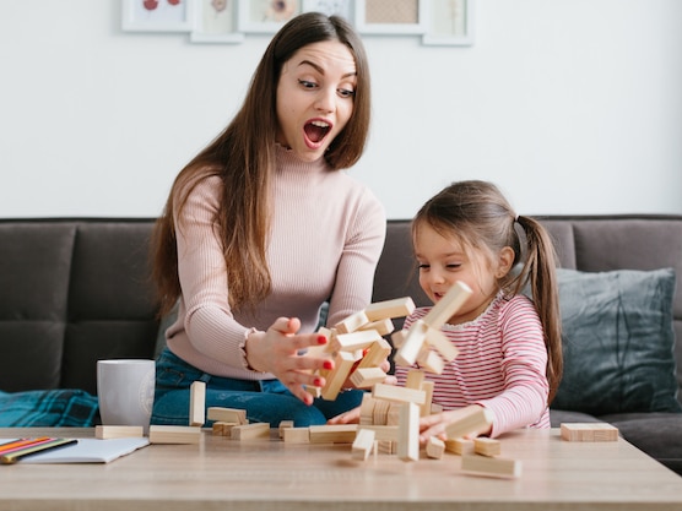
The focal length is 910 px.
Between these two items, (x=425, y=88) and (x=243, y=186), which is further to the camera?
(x=425, y=88)

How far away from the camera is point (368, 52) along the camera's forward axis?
3116 mm

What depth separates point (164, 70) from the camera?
3.13 metres

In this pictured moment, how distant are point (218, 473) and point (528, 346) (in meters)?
0.70

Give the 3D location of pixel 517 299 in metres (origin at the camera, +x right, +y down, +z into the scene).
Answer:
(0.33, 0.08, 1.73)

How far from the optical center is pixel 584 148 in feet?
10.2

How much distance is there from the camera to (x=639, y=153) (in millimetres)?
3110

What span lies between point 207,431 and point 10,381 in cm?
146

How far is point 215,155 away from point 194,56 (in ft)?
3.91

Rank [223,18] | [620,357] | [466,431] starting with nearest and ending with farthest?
[466,431]
[620,357]
[223,18]

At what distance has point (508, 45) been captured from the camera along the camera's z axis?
123 inches

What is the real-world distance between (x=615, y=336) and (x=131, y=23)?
1.87 metres

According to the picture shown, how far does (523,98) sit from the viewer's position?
10.2ft

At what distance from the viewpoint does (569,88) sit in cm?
312

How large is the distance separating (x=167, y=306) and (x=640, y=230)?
1.51 meters

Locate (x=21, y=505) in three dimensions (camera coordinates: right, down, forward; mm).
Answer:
(-335, 262, 962)

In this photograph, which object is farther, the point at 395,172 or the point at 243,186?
the point at 395,172

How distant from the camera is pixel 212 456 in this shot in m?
1.21

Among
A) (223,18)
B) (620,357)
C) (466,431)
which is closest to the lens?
(466,431)

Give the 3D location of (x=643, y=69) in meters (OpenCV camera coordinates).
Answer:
(1.04, -0.64, 3.11)

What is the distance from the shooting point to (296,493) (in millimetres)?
965

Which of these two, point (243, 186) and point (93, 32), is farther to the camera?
point (93, 32)

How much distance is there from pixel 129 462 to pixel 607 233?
1.99 meters
